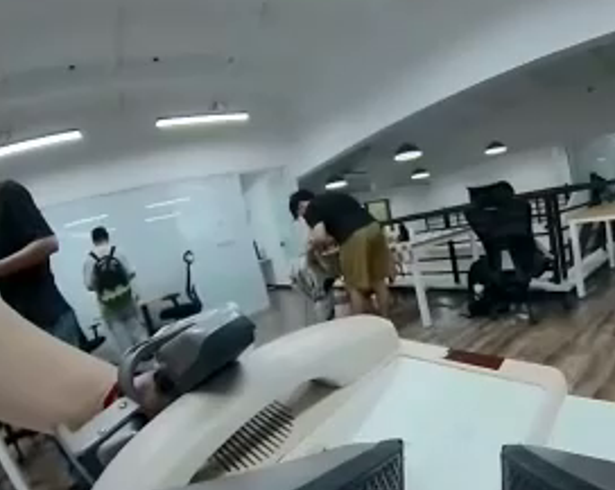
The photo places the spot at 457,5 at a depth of 2.69m.
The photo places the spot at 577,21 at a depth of 1.77m.
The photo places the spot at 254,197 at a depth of 5.86m.
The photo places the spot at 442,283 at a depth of 3.58m.
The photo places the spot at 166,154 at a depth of 5.23m.
